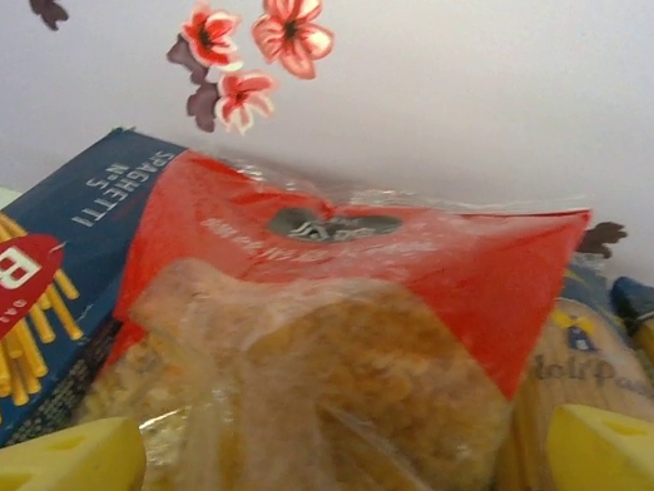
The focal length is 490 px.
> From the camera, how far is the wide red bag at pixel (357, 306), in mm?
Approx. 129 millimeters.
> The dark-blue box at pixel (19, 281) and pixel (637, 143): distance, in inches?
Approx. 14.1 inches.
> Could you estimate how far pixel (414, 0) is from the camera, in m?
Approx. 0.308 meters.
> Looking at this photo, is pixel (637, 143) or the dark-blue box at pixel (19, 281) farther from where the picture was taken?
Pixel (637, 143).
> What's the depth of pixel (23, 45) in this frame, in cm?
Approx. 39.7 centimeters.
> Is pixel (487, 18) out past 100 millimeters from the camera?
Yes.
